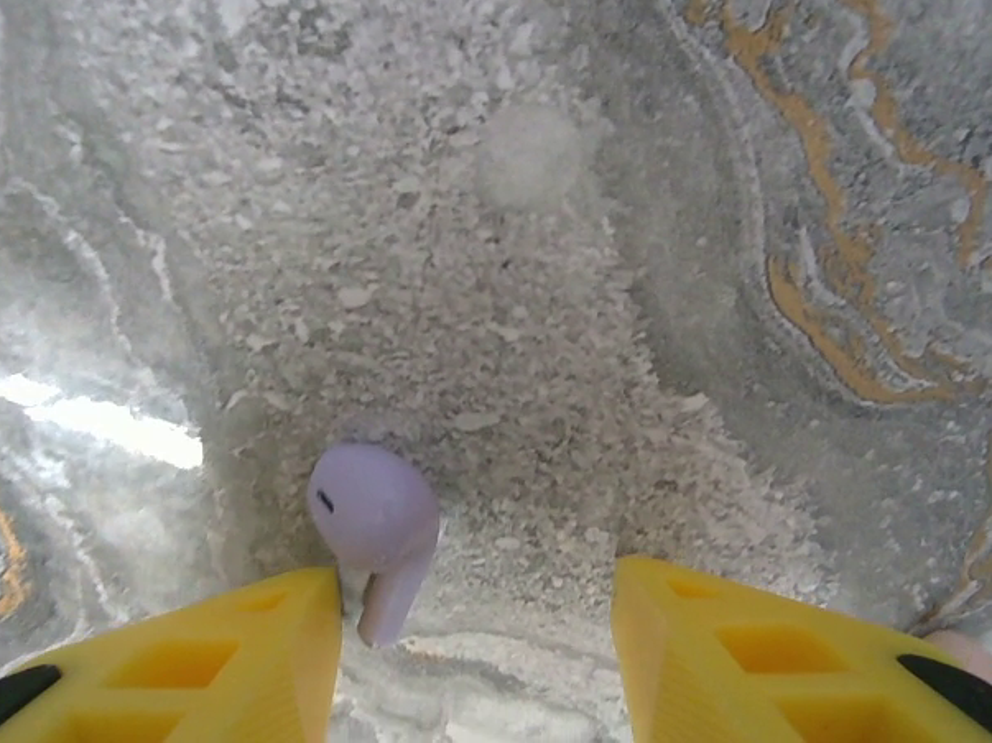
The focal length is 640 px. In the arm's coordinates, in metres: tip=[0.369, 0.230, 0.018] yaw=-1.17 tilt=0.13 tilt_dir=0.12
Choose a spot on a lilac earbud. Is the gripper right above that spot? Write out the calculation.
Lilac earbud: pixel (372, 521)
Where the gripper would land: (474, 582)
Gap right in the image ≈ -0.014 m
Gap up in the image ≈ 0.017 m
Image right, in the arm's axes = (cos(yaw), sin(yaw)) = (cos(-1.17), sin(-1.17)) = (0.390, -0.921)
Image up, in the arm's axes = (-sin(yaw), cos(yaw)) = (0.921, 0.390)
Move = gap right · image right + gap up · image up = -0.014 · (0.390, -0.921) + 0.017 · (0.921, 0.390) = (0.010, 0.020) m
New position = tip + move = (0.369, 0.230) + (0.010, 0.020) = (0.379, 0.250) m
Distance to move = √(0.010² + 0.020²) = 0.022 m
Lined up (within 0.02 m)? 0.022 ≥ 0.02, so no
